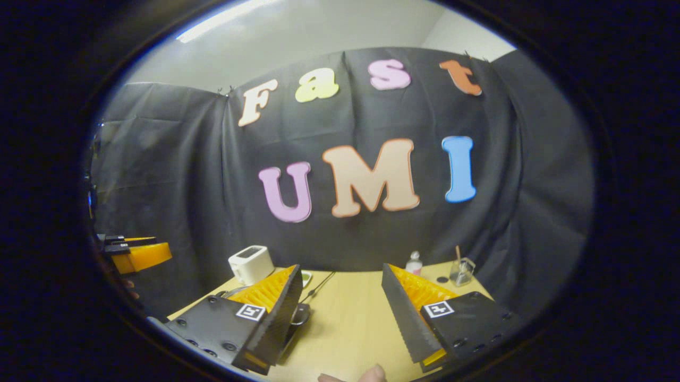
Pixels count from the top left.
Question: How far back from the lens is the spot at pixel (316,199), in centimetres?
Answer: Approximately 73 cm.

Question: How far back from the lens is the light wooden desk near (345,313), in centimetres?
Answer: Approximately 45 cm.

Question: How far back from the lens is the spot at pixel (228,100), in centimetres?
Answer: Approximately 76 cm.

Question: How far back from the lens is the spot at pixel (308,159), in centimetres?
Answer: Approximately 70 cm.

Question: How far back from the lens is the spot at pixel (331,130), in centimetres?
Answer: Approximately 66 cm.

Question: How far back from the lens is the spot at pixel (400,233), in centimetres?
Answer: Approximately 68 cm.

